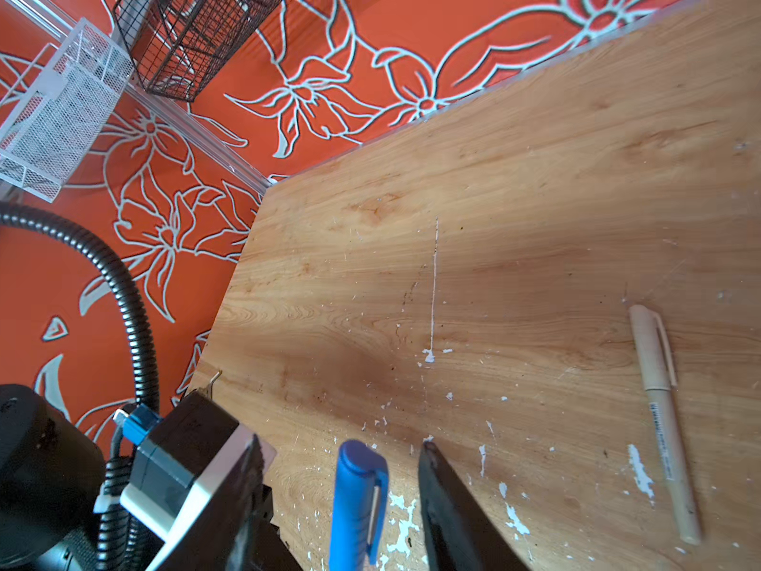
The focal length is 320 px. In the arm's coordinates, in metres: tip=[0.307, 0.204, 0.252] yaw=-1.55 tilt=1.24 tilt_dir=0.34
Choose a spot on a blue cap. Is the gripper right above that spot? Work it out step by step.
Blue cap: at (359, 498)
Where the gripper would land: (344, 460)
Offset right in the picture ≈ 0.000 m
Offset up in the picture ≈ -0.009 m
Picture right, in the arm's axes = (cos(yaw), sin(yaw)) = (cos(-1.55), sin(-1.55)) = (0.021, -1.000)
Picture up, in the arm's axes = (-sin(yaw), cos(yaw)) = (1.000, 0.021)
Move = offset right × picture right + offset up × picture up = 0.000 × (0.021, -1.000) + (-0.009) × (1.000, 0.021) = (-0.009, 0.000) m
Target = tip + move = (0.307, 0.204) + (-0.009, 0.000) = (0.298, 0.204) m
Length of the move = √((-0.009)² + 0.000²) = 0.009 m
Lined up (within 0.02 m)? 0.009 < 0.02, so yes
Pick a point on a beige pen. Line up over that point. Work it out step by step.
Beige pen: at (663, 419)
Where the gripper would land: (344, 460)
Offset right in the picture ≈ 0.083 m
Offset up in the picture ≈ 0.037 m
Picture right, in the arm's axes = (cos(yaw), sin(yaw)) = (cos(-1.55), sin(-1.55)) = (0.021, -1.000)
Picture up, in the arm's axes = (-sin(yaw), cos(yaw)) = (1.000, 0.021)
Move = offset right × picture right + offset up × picture up = 0.083 × (0.021, -1.000) + 0.037 × (1.000, 0.021) = (0.039, -0.082) m
Target = tip + move = (0.307, 0.204) + (0.039, -0.082) = (0.346, 0.122) m
Length of the move = √(0.039² + (-0.082)²) = 0.091 m
Lined up before moving (within 0.02 m)? 0.091 ≥ 0.02, so no
